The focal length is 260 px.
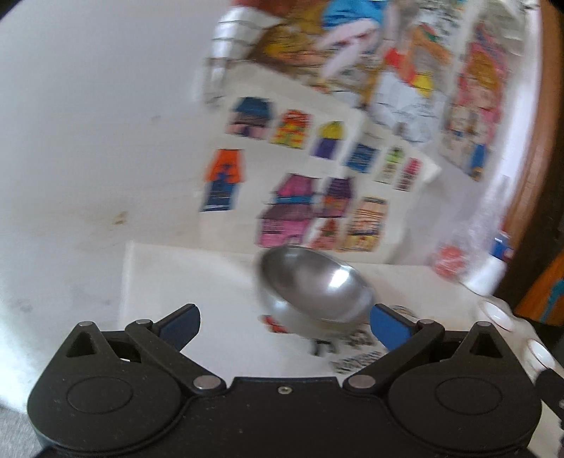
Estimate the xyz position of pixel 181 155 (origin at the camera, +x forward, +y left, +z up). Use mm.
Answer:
(270, 115, 98)

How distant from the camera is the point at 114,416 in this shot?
3.9 cm

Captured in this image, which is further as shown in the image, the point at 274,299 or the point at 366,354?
the point at 366,354

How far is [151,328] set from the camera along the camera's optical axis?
95mm

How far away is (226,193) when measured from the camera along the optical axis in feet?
1.028

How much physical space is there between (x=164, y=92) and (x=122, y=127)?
6.0 cm

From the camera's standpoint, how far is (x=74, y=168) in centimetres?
22.2

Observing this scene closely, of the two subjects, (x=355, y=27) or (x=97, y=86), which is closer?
(x=97, y=86)

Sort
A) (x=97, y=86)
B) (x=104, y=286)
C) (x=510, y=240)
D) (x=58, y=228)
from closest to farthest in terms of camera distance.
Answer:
(x=97, y=86) → (x=58, y=228) → (x=104, y=286) → (x=510, y=240)

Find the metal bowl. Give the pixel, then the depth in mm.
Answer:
(314, 285), 292 mm

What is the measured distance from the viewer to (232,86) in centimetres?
25.0

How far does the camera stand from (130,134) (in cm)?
23.5

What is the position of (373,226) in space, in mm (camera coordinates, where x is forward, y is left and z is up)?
(435, -153, 29)

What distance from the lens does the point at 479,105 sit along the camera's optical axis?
15.69 inches

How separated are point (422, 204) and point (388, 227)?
99 mm

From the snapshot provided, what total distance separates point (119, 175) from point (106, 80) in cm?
11.3

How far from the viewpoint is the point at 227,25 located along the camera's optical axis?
207 mm

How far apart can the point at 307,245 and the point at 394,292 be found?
162mm
